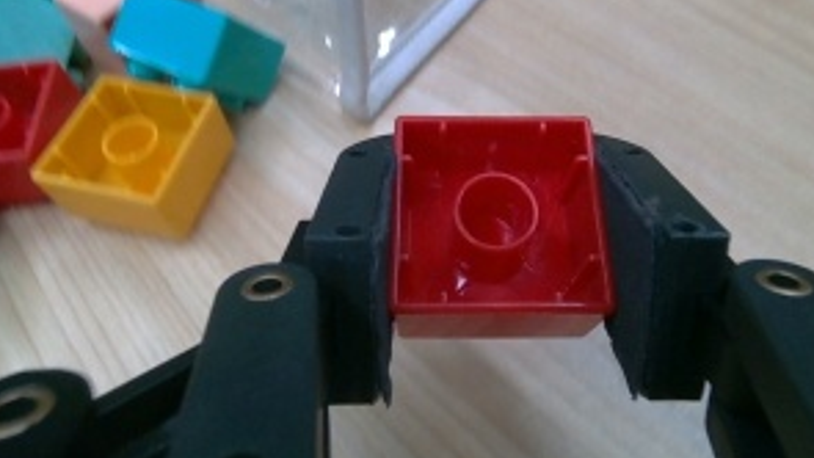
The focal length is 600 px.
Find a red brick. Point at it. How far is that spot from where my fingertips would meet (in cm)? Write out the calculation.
Where the fingertips would meet: pixel (488, 176), depth ≈ 11.2 cm
Red brick: pixel (500, 227), depth ≈ 9.8 cm
Ahead = object depth − fingertip depth = 9.8 − 11.2 = -1.4 cm
Right of the fingertips ≈ 0.1 cm
Down from the fingertips ≈ 0.8 cm
Straight-line distance = √(ahead² + right² + down²) = √((-1.4)² + 0.1² + 0.8²) = 1.6 cm
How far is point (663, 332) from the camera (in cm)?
7.3
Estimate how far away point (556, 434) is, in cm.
12.6
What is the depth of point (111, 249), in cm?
15.1
